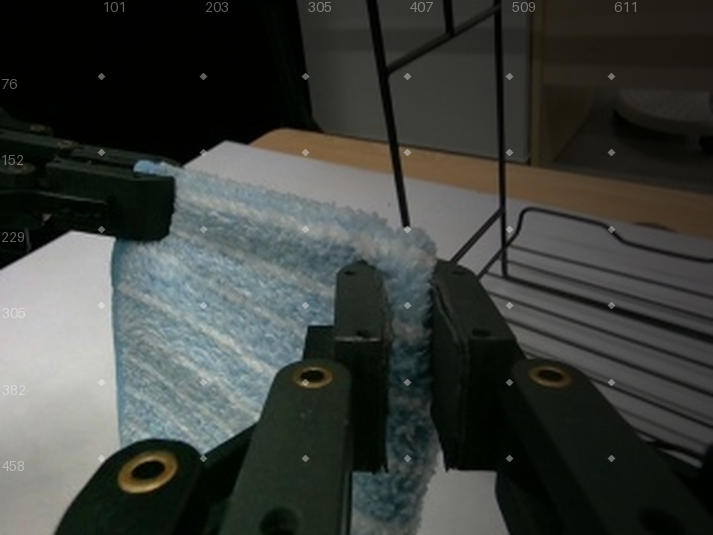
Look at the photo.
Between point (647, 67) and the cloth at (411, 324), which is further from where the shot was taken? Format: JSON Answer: {"result": "point (647, 67)"}
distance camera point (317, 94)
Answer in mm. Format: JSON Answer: {"result_mm": 1999}
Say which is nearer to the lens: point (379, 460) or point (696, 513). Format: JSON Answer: {"result": "point (696, 513)"}
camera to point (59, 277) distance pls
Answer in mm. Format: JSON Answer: {"result_mm": 499}
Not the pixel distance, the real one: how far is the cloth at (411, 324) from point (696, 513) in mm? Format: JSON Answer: {"result_mm": 56}
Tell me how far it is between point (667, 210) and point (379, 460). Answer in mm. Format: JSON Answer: {"result_mm": 449}
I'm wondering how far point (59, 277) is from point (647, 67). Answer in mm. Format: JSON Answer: {"result_mm": 1410}
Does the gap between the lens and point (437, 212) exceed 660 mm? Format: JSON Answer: {"result": false}
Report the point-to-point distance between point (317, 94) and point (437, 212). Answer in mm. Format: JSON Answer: {"result_mm": 1695}
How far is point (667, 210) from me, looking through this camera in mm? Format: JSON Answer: {"result_mm": 426}
